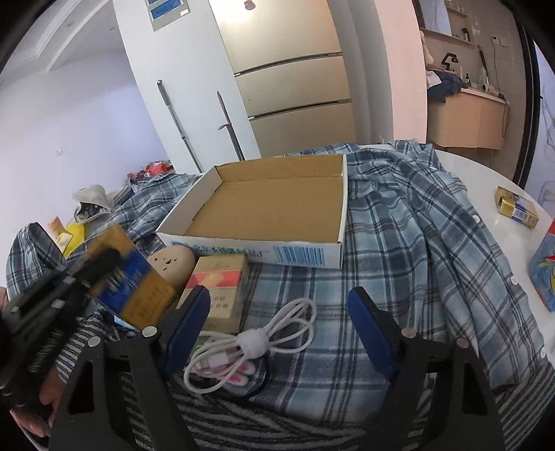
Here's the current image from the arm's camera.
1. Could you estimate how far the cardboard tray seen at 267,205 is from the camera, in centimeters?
Roughly 30.8 centimeters from the viewpoint.
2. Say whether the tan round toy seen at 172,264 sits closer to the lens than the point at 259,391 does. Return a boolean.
false
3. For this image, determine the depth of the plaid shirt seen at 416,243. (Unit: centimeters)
That's 18.2 centimeters.
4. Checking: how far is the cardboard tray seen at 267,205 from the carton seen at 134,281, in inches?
Around 8.3 inches.
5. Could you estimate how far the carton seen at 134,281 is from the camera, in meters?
Its depth is about 0.139 meters.
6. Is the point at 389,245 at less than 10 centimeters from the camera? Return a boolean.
false
